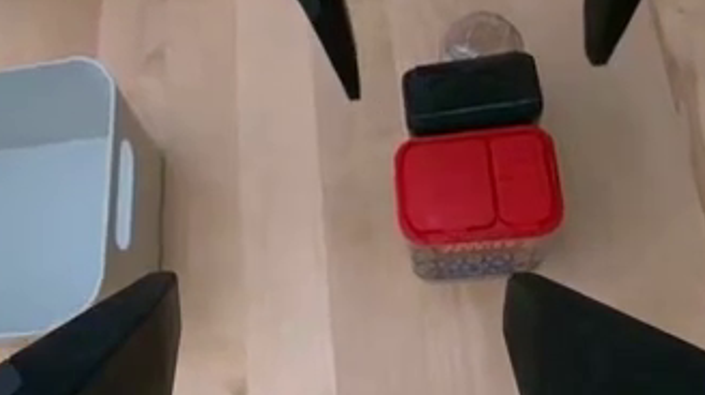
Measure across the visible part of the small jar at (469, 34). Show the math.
Physical span ≈ 3.6 cm
Endpoints: (441, 39), (517, 28)
Span in the image = √((517 − 441)² + (39 − 28)²) = 77 px
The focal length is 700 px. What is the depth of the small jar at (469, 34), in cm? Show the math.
Depth = focal length × physical span / span in the image = 700 × 3.6 / 77 = 32.7 cm
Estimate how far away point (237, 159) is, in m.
0.405
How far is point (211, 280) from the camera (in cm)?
38.4
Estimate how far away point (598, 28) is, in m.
0.222
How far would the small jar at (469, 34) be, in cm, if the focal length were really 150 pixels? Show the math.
Depth = focal length × physical span / span in the image = 150 × 3.6 / 77 = 7.0 cm
